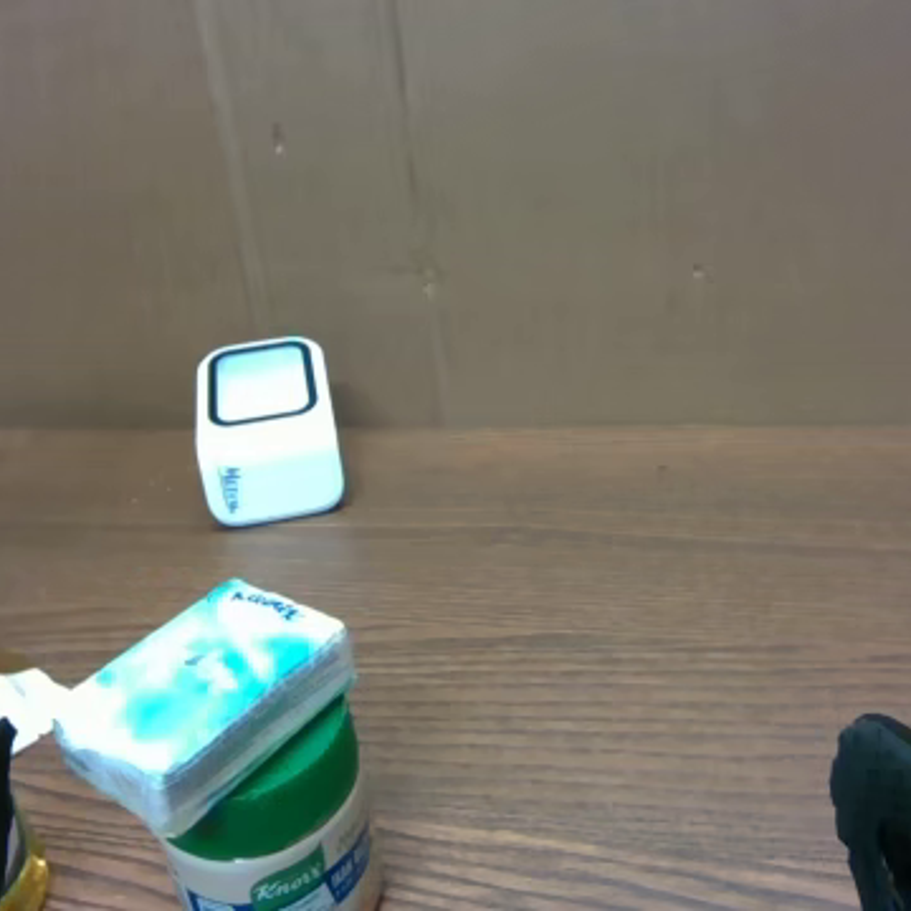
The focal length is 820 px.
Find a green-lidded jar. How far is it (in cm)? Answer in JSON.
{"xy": [274, 856], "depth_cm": 23.4}
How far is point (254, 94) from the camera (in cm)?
58.4
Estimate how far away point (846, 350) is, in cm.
56.1
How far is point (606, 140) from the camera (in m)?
0.541
